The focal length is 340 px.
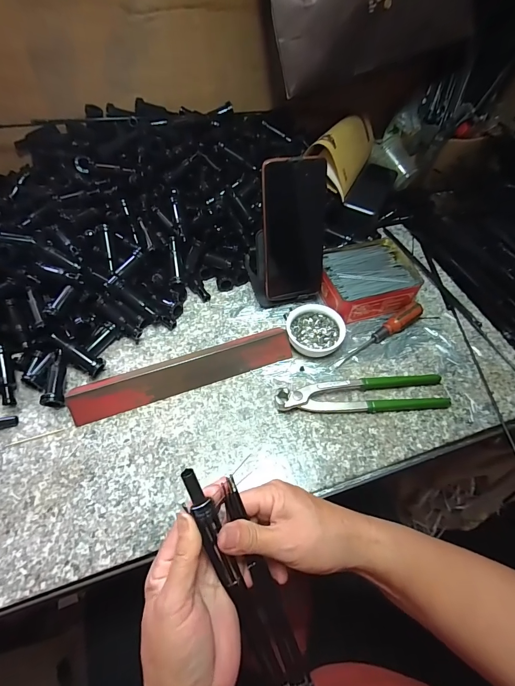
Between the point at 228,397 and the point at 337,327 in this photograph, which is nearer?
the point at 228,397

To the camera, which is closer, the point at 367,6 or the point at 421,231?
the point at 367,6

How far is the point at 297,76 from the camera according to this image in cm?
48.5

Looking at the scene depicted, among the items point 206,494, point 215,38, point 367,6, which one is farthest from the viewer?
point 215,38

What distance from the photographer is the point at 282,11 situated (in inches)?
17.40

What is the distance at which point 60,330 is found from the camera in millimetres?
414

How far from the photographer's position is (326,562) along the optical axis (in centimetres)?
25.5

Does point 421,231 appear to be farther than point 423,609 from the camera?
Yes

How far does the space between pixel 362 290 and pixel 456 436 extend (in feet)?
0.68

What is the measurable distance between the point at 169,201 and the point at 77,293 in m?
0.18

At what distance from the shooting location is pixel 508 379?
42.8 cm

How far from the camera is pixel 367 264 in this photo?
48.6 cm

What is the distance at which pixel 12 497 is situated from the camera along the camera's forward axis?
33.8 centimetres

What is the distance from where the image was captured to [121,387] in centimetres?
38.4

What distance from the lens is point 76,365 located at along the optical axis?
42.1 cm

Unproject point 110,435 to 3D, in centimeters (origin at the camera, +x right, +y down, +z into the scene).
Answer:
(-16.1, 10.1, 37.4)

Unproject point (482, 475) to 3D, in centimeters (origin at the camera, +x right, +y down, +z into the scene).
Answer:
(52.7, 30.9, 79.8)

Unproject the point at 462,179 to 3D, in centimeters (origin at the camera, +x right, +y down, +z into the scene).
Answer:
(38.6, -30.9, 64.2)

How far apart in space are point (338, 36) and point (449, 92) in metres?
0.25

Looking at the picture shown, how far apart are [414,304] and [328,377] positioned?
0.17m

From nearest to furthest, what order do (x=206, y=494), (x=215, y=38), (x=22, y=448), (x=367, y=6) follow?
(x=206, y=494), (x=22, y=448), (x=367, y=6), (x=215, y=38)

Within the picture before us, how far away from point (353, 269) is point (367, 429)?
0.22 meters

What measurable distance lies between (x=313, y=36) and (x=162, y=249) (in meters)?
0.35
